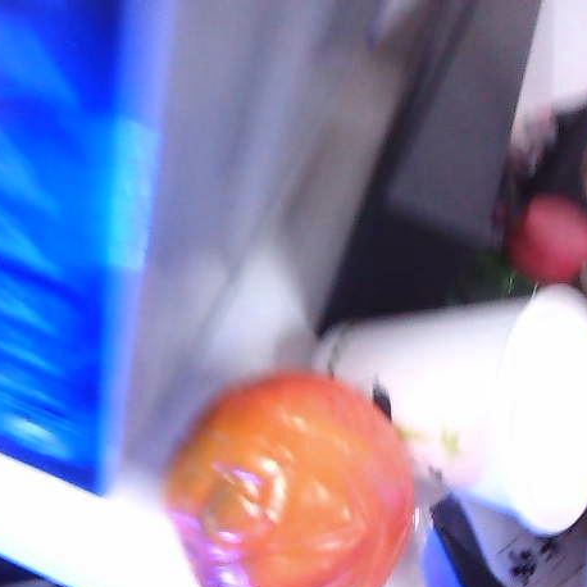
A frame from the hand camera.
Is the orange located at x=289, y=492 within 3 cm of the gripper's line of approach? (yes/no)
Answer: no
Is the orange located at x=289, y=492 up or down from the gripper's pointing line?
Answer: down
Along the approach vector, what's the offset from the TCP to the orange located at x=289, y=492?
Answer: 4.4 cm
